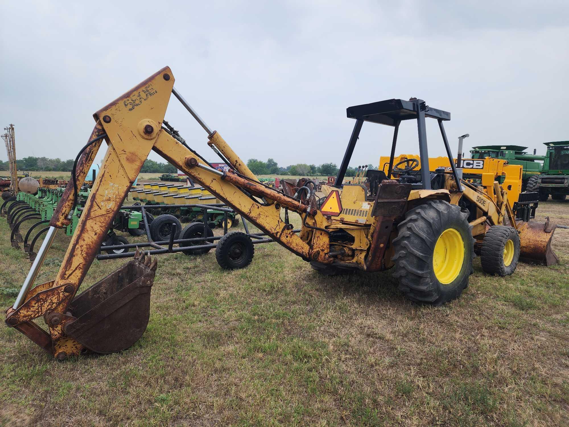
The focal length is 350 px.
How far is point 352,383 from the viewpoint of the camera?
8.77 feet

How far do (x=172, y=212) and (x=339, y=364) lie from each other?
940 centimetres

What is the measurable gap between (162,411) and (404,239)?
2.80 m

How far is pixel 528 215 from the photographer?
844cm

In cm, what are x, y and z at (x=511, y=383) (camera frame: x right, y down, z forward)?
(173, 130, 267)

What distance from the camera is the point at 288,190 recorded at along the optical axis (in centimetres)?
480

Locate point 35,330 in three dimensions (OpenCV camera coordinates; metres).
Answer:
(-1.96, 0.92, 2.75)

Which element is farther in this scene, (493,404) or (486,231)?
(486,231)

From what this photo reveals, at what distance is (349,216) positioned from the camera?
14.1 ft

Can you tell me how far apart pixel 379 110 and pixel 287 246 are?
2.17 meters

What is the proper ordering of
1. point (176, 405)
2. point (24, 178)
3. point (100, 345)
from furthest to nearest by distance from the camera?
point (24, 178), point (100, 345), point (176, 405)

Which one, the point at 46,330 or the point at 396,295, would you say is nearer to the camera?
the point at 46,330

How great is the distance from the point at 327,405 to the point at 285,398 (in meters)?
0.30

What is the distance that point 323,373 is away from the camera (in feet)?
9.09

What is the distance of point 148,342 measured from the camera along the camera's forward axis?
319 cm

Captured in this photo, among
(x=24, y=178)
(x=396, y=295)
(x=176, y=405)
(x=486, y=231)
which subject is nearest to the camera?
(x=176, y=405)

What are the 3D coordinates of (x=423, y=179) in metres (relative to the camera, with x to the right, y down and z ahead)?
(1.72, -0.42, 4.33)

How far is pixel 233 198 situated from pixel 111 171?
47.8 inches

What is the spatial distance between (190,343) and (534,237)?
575cm

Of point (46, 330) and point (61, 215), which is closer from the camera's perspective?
point (61, 215)

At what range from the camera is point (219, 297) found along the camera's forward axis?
173 inches

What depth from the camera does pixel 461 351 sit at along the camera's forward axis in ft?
10.1

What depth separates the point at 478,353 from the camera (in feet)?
10.1
